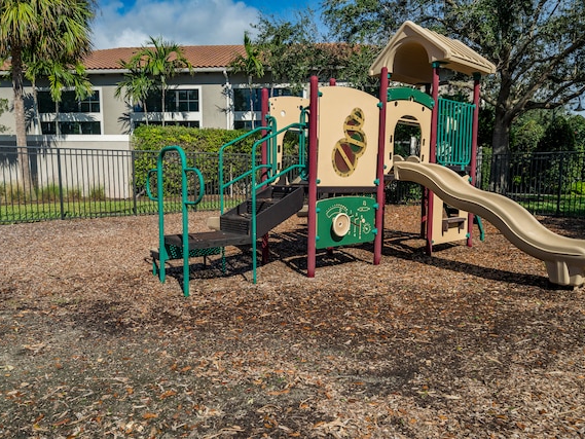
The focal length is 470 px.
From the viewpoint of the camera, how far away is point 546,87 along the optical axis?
56.4 feet

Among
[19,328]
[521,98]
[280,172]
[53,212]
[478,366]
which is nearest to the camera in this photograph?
[478,366]

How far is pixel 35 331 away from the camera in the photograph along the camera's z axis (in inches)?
159

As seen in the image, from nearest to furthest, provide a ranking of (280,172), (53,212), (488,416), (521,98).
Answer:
(488,416) < (280,172) < (53,212) < (521,98)

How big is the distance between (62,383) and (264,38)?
17.1 m

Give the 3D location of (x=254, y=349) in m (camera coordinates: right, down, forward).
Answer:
(-0.29, 1.00, 3.59)

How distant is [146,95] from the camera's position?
23120 millimetres

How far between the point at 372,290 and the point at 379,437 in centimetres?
302

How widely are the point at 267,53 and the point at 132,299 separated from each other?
15.6m

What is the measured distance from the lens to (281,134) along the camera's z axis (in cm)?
700

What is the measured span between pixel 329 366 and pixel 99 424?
1.50 metres

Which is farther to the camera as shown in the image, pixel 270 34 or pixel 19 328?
pixel 270 34

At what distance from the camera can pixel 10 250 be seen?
7711 millimetres

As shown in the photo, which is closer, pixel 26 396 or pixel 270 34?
pixel 26 396

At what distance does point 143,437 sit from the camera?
2.42 meters

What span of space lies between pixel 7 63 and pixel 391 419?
27.8m

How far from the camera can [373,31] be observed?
1430cm

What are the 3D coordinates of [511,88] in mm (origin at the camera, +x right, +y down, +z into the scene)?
(8283, -4940, 17558)

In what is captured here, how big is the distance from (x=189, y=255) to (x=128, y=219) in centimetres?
650

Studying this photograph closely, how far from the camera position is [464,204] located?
20.3ft

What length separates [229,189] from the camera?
17430 millimetres

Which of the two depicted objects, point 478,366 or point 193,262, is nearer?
point 478,366

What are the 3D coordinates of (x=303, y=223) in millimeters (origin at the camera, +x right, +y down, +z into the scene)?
(281, 101, 11545)
